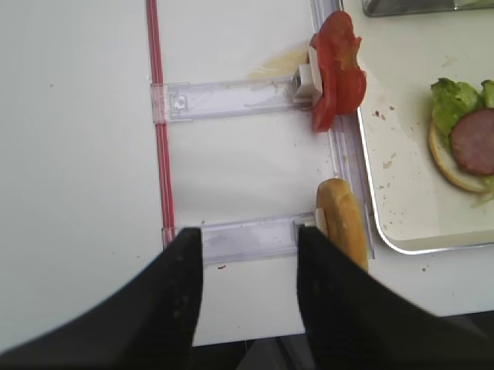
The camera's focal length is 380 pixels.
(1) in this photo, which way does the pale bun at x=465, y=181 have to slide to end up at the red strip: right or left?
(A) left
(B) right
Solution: (A) left
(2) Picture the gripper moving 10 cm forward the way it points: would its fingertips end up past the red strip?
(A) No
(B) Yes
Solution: (A) No
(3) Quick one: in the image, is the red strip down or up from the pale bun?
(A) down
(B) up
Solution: (B) up
